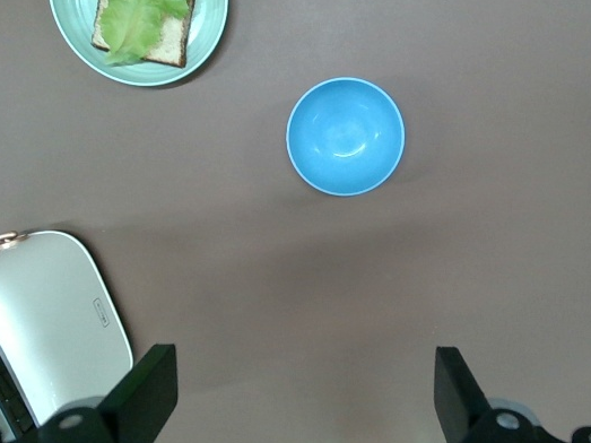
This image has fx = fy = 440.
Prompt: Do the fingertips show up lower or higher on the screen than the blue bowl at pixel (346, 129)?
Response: lower

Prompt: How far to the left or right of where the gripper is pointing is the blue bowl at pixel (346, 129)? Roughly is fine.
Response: 2 cm to the right

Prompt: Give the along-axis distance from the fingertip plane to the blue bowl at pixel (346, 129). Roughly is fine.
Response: 39 cm

